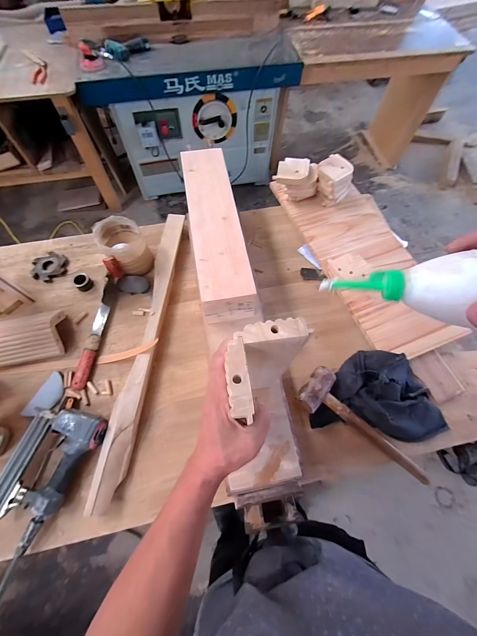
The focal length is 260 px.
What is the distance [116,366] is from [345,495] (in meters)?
1.19

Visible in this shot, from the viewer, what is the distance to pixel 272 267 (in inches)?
32.28

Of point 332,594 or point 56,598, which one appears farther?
point 56,598

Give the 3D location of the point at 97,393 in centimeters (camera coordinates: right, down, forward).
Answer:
(-35.0, 18.7, 65.6)

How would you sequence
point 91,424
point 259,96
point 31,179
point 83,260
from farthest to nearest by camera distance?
point 31,179 > point 259,96 > point 83,260 > point 91,424

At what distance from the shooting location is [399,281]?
0.22 m

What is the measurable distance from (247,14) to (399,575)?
263.3cm

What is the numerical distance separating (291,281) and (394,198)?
5.426ft

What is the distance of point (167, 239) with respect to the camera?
2.632 feet

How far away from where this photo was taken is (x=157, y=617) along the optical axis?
0.824 ft

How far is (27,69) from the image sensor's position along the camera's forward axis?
1.24m

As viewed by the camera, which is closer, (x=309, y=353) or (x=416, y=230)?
(x=309, y=353)

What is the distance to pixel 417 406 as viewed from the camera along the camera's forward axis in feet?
2.02

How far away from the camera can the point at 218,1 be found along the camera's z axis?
1235 millimetres

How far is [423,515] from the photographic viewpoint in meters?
1.19

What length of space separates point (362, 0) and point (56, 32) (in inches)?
64.52

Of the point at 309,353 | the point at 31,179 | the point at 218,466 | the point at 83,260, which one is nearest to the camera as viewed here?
the point at 218,466

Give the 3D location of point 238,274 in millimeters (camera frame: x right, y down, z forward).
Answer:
(0, -96, 589)

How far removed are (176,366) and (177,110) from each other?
140.3cm

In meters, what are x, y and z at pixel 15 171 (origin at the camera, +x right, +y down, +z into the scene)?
(-1.250, -0.820, 1.484)

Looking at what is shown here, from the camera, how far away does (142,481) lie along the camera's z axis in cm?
58.5

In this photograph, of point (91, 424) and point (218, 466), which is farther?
point (91, 424)

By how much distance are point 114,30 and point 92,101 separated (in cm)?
33.7
